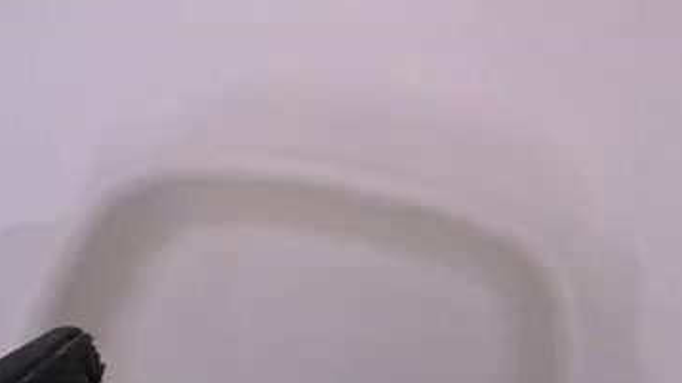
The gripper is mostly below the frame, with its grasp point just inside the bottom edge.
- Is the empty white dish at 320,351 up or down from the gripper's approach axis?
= down
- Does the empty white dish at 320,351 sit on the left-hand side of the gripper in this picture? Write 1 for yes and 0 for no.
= 1
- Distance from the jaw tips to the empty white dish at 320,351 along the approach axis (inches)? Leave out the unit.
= 5.8
